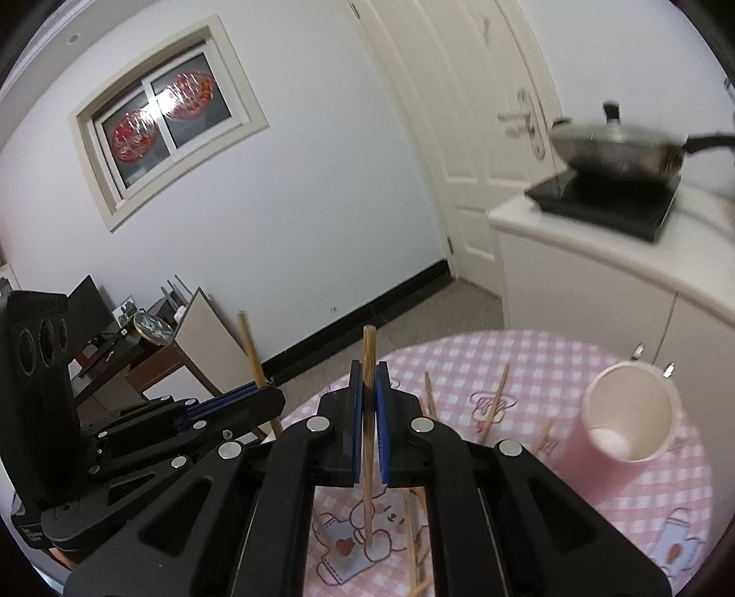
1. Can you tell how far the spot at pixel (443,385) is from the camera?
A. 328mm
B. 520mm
A
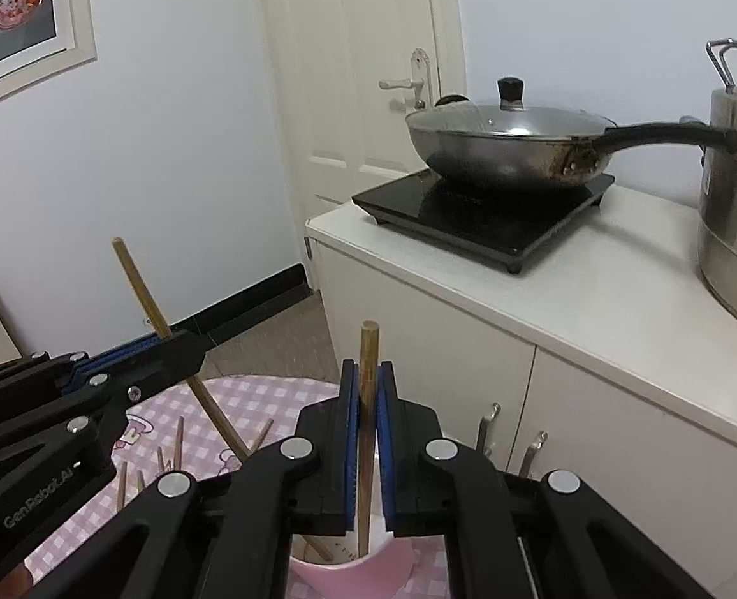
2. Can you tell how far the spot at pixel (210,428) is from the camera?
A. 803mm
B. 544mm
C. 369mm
C
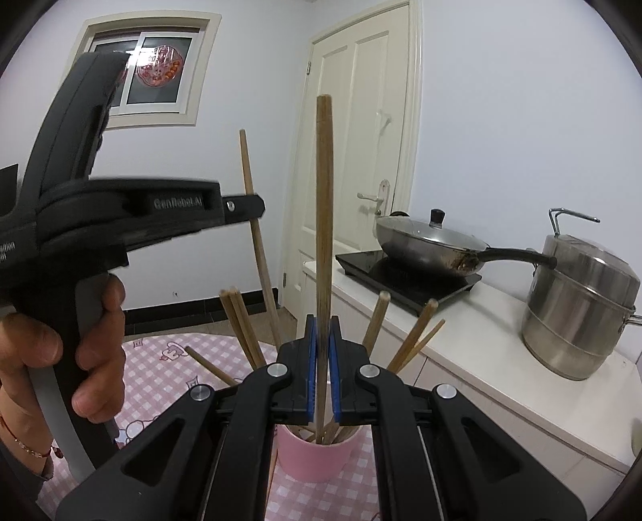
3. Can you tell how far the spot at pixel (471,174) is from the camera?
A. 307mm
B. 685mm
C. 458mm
B
